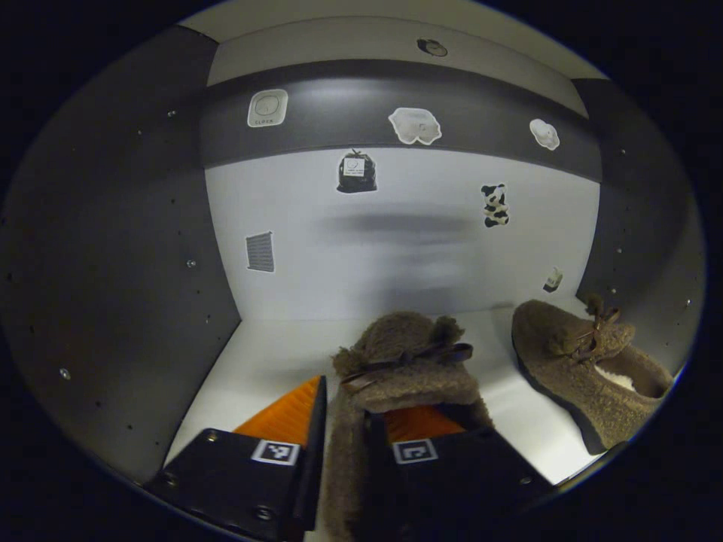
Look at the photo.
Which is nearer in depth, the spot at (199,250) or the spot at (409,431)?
the spot at (409,431)
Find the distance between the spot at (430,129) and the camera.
roughly 17.4 centimeters
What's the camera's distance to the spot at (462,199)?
roughly 20.6 centimeters
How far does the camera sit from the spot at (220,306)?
roughly 21.5 centimeters
